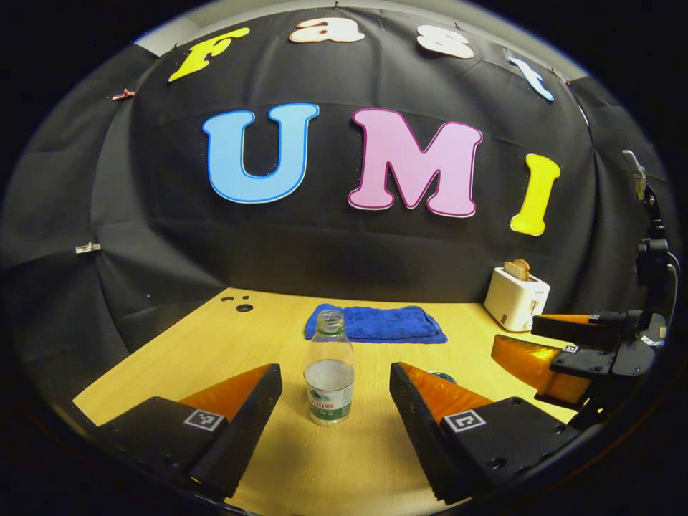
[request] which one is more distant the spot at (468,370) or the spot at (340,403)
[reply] I think the spot at (468,370).
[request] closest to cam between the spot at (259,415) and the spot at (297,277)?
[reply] The spot at (259,415) is closer.
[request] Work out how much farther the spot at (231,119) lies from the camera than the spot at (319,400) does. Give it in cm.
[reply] The spot at (231,119) is 24.9 cm farther back.
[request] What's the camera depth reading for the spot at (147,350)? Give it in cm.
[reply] Roughly 36.3 cm from the viewpoint.
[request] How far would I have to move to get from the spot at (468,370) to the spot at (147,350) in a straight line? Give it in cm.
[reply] The distance is about 75.3 cm.
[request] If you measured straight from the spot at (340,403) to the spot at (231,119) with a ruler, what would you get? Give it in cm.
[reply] It comes to 77.8 cm.
